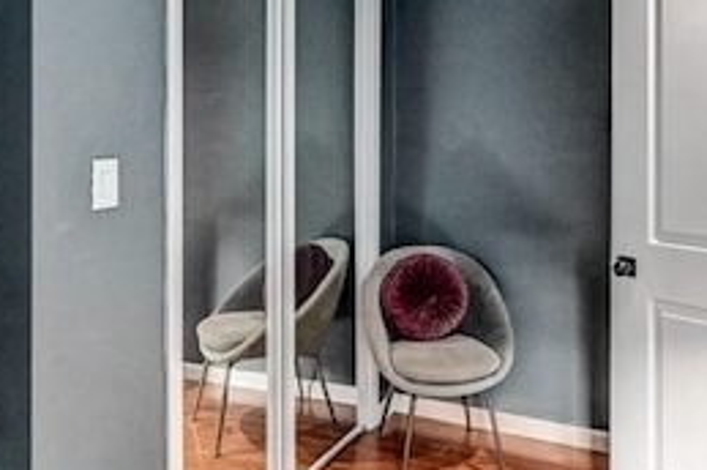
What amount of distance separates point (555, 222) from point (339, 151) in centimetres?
99

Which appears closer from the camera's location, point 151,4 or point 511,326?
point 151,4

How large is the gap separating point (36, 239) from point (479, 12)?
218 centimetres

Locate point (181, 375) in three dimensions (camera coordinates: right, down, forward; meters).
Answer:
(-0.48, 0.38, 2.26)

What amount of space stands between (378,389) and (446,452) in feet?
1.41

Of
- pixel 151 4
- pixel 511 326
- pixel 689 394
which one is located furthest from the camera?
pixel 511 326

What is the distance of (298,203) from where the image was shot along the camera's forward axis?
9.39 feet

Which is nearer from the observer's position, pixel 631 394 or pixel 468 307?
pixel 631 394

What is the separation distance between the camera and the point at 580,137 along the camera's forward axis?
310 centimetres

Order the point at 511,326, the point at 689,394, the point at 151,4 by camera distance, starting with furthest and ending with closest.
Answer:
1. the point at 511,326
2. the point at 689,394
3. the point at 151,4

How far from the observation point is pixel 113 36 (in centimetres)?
189

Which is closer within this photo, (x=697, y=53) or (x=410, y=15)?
(x=697, y=53)

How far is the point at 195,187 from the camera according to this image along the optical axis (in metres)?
2.33

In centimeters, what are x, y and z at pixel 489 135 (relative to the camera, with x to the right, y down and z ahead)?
(63, -46, 328)

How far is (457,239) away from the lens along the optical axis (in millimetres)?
3418

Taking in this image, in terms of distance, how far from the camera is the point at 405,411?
364 centimetres

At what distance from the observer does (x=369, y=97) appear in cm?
322

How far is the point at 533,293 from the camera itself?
10.8ft

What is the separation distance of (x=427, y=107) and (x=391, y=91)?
19 centimetres

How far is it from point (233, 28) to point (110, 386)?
3.79 feet

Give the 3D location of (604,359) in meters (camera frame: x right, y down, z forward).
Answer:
(1.08, 0.51, 3.19)

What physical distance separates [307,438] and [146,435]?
1.09 m

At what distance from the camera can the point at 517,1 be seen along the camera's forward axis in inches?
123
